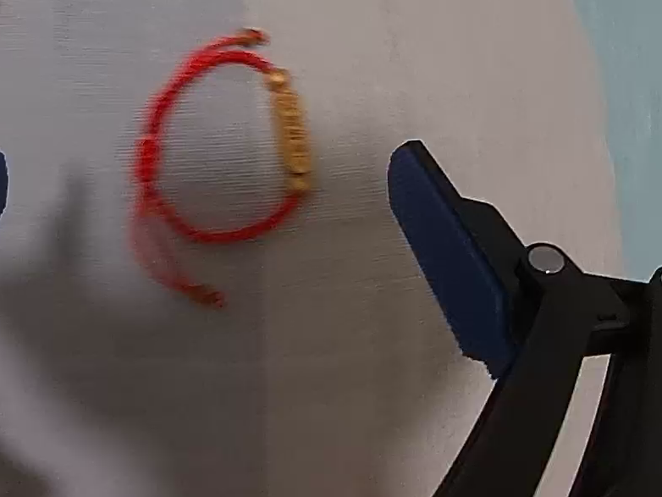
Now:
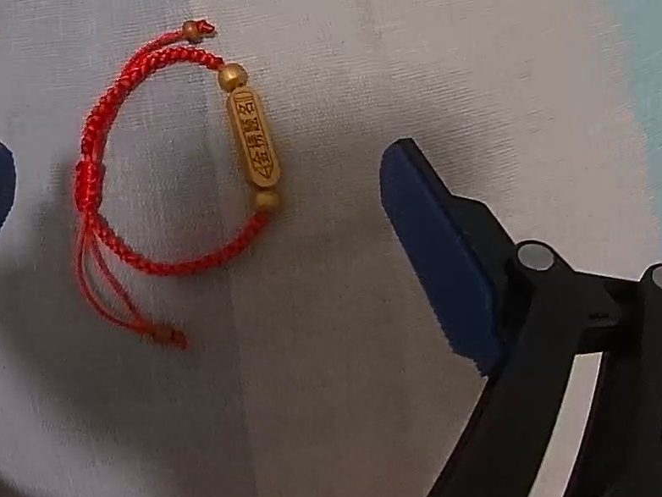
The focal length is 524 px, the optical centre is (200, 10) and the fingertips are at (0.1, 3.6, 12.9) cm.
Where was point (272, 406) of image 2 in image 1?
[287, 365]
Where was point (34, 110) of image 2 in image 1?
[99, 93]
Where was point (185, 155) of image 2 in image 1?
[233, 141]
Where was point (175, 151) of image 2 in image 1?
[224, 138]
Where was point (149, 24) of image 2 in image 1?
[207, 28]
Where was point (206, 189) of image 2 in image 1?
[248, 172]
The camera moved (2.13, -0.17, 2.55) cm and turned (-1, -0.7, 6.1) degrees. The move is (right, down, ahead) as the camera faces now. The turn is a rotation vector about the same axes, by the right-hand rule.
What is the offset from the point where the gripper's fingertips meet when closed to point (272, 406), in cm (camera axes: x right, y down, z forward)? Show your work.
Same point in image 1: (287, 365)
Lens distortion: too large to triangulate
Depth ~ 11.1 cm
Right of the camera ~ 1.9 cm
Down from the camera ~ 10.8 cm
Offset = (right, down, depth) - fingertips = (1.9, 10.8, 11.1) - (0.1, 3.6, 12.9) = (1.8, 7.2, -1.8) cm
If I closed now, would that point be between the fingertips? no
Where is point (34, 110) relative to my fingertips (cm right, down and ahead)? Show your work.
Same point in image 1: (99, 93)
Lens distortion: too large to triangulate
Depth ~ 15.3 cm
Right of the camera ~ -5.1 cm
Down from the camera ~ 3.1 cm
Offset = (right, down, depth) - fingertips = (-5.1, 3.1, 15.3) - (0.1, 3.6, 12.9) = (-5.2, -0.5, 2.4) cm
If I closed now, would that point be between the fingertips? no
